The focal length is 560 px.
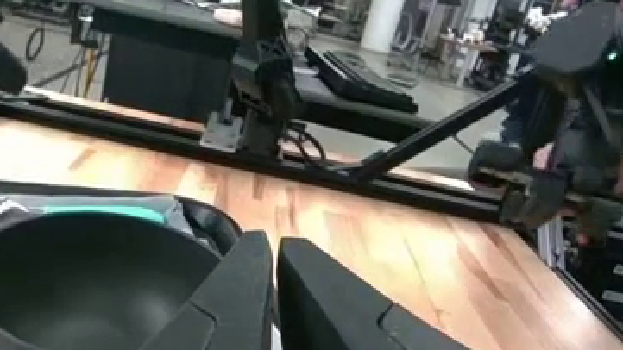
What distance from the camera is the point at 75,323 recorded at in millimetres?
340

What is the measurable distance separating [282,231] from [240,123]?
253 mm

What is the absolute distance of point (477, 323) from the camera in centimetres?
53.0

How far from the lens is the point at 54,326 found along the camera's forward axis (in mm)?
329

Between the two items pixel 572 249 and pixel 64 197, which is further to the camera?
pixel 572 249

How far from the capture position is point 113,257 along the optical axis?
0.367m

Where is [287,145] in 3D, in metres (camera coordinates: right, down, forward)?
(-0.037, -0.042, 0.795)

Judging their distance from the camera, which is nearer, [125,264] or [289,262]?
[289,262]

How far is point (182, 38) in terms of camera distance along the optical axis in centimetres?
104.1

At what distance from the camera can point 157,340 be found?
0.063m

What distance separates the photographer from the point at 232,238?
1.713ft

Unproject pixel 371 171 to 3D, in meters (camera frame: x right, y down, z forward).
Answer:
(0.077, -0.005, 0.766)

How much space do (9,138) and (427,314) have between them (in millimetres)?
514

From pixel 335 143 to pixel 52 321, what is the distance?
64.5 centimetres

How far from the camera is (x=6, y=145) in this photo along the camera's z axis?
614 mm

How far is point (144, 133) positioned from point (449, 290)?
42.5 cm

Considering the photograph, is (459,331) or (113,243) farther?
(459,331)

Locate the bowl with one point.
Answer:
(81, 281)
